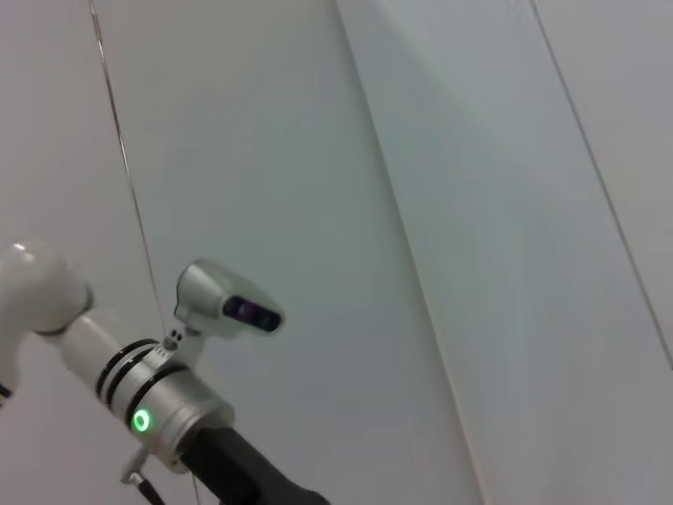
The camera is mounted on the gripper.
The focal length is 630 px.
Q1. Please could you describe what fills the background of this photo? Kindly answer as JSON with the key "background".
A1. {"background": "plain pale panels with thin seams"}

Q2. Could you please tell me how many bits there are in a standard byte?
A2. Eight bits

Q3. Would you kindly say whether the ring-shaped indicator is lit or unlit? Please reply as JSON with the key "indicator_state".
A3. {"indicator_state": "lit"}

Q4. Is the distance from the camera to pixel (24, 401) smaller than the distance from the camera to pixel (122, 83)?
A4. yes

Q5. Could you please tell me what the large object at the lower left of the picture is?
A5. It is a robot arm, coloured silver, white and black.

